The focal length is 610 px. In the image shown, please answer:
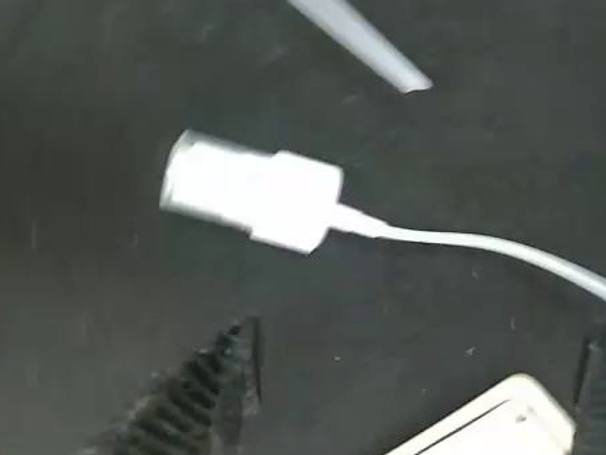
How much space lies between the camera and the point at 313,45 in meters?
0.157

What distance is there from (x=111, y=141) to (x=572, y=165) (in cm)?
13.1

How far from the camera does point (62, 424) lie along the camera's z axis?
0.204 m

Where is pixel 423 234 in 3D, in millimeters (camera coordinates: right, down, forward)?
(37, 2, 186)

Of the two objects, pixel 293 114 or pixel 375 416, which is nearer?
pixel 293 114

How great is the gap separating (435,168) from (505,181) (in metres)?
0.023

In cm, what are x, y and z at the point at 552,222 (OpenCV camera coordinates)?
(7.8, -0.2, 18.9)

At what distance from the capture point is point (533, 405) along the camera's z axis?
21.9 centimetres

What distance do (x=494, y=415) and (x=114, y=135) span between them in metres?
0.161

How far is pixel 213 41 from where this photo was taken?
0.154m

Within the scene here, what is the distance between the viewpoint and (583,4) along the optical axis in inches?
6.30

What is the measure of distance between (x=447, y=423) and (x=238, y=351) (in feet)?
0.430

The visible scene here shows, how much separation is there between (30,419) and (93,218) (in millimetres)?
77

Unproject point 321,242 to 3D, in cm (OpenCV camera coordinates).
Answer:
(0.6, 0.4, 18.4)

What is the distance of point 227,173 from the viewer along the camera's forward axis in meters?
0.170

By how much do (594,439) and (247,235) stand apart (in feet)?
0.368

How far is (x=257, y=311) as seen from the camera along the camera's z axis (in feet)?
0.633

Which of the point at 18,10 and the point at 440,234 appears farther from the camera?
the point at 440,234

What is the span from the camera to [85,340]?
0.190m

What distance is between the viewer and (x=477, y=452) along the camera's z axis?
8.96 inches
